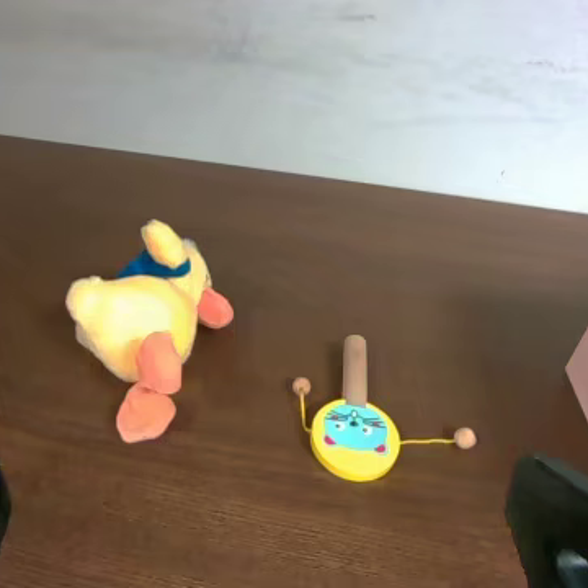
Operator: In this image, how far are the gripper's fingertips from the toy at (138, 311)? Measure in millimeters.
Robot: 222 mm, roughly.
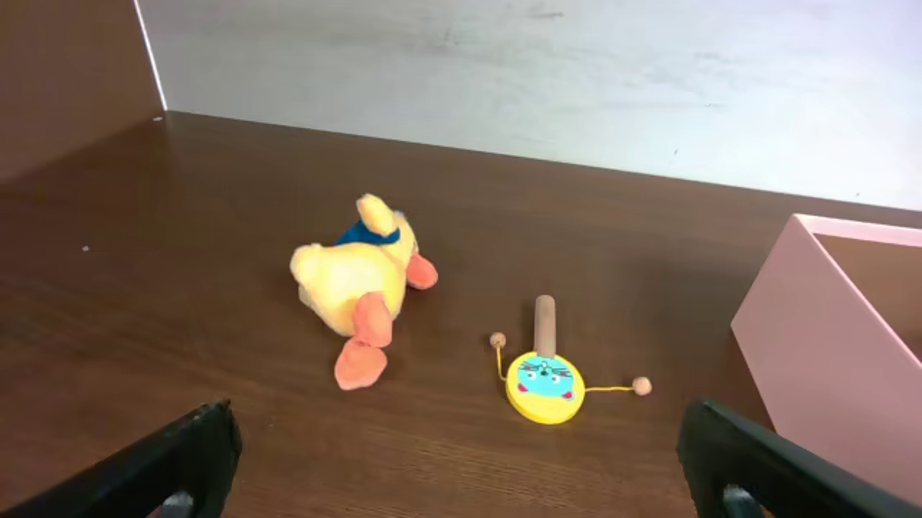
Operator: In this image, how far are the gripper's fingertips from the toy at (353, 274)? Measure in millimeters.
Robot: 223 mm, roughly.
